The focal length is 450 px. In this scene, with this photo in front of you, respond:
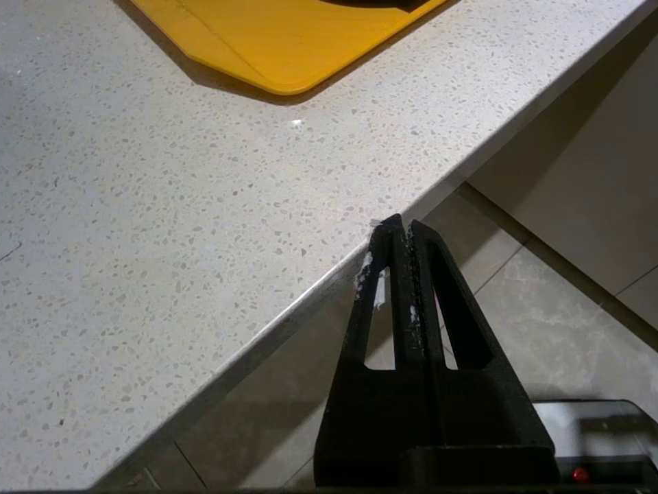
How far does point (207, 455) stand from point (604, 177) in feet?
3.426

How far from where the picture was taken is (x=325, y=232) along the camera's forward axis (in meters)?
0.281

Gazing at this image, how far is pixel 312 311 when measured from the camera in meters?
0.279

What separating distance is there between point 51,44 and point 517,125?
37.7cm

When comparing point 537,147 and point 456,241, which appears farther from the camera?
point 456,241

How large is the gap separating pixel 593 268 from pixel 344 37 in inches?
36.30

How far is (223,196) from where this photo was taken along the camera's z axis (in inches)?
11.78

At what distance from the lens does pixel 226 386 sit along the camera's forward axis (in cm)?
26.2

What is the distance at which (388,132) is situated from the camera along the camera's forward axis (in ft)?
1.021

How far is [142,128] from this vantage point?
0.331 metres

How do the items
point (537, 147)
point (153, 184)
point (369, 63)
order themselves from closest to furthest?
point (153, 184)
point (369, 63)
point (537, 147)

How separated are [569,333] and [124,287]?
1.081m

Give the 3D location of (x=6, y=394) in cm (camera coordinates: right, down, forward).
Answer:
(-17.4, 8.0, 25.4)

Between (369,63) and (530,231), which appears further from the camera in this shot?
(530,231)

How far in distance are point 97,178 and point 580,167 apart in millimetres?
855

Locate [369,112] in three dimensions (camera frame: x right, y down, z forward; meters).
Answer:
(0.030, -0.098, 0.321)

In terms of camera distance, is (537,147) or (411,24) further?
(537,147)

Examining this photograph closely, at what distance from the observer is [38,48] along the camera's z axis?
0.376 metres

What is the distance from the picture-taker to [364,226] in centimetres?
28.0

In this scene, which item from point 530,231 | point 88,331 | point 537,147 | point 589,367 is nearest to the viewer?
point 88,331

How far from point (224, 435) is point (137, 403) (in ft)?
2.970

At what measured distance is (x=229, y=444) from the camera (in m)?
1.055

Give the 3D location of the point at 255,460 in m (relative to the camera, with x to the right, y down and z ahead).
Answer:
(-0.166, 0.489, 1.031)
